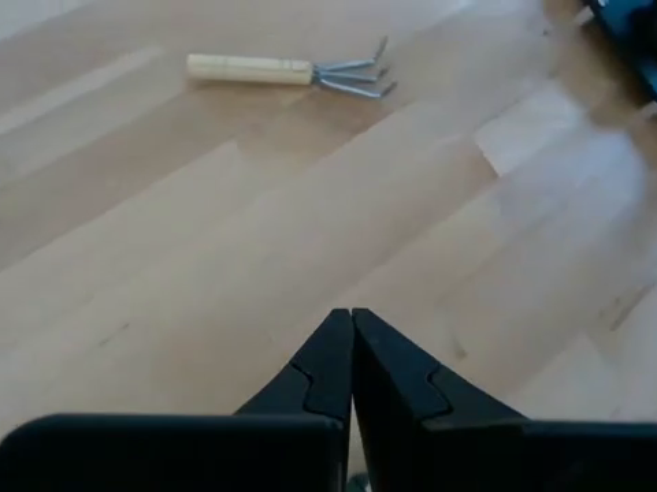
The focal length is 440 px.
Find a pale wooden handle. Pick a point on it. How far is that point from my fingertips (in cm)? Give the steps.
Where the fingertips would meet: pixel (347, 328), depth: about 11.0 cm
Pale wooden handle: pixel (273, 70), depth: about 33.8 cm
Ahead = object depth - fingertip depth = 33.8 - 11.0 = 22.8 cm
Right of the fingertips: about -3.6 cm
Down from the fingertips: about -15.7 cm
Straight-line distance = sqrt(ahead^2 + right^2 + down^2) = sqrt(22.8^2 + (-3.6)^2 + (-15.7)^2) = 27.9 cm
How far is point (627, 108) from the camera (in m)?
0.417
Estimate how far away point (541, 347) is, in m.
0.357
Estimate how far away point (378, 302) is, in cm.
33.5
